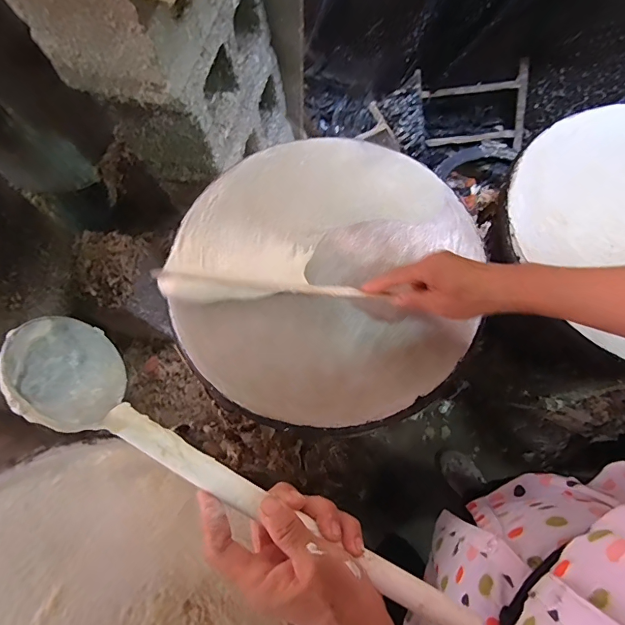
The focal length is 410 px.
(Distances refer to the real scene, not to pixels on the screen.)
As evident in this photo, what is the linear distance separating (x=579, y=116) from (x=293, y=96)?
28.92 inches

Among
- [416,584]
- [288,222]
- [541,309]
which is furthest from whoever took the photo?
[288,222]

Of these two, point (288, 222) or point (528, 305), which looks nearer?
point (528, 305)

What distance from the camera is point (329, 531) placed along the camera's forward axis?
0.944 ft

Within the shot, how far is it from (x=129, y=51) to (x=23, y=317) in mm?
583

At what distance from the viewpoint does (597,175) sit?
494mm

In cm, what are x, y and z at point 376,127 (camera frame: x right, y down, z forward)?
(25.1, -69.9, 154.0)

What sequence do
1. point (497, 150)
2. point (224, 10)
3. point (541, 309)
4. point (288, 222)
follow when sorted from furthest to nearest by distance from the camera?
point (497, 150), point (224, 10), point (288, 222), point (541, 309)

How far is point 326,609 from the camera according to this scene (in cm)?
25.2

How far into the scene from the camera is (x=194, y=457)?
31.0 cm

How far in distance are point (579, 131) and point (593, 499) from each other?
459 mm

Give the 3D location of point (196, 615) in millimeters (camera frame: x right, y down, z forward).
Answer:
(-103, 277, 380)

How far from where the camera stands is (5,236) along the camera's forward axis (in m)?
0.80

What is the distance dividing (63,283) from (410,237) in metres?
0.82

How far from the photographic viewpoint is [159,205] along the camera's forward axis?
1352 mm

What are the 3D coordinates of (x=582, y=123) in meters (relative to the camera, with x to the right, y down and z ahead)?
(0.372, -0.259, 0.533)

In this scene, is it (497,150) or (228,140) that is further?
(497,150)

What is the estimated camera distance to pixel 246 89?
89.4 centimetres

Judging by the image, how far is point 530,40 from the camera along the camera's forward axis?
1230mm

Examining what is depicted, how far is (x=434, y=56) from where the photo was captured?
1.29 meters

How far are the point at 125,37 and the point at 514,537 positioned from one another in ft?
2.49

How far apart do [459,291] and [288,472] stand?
625 mm
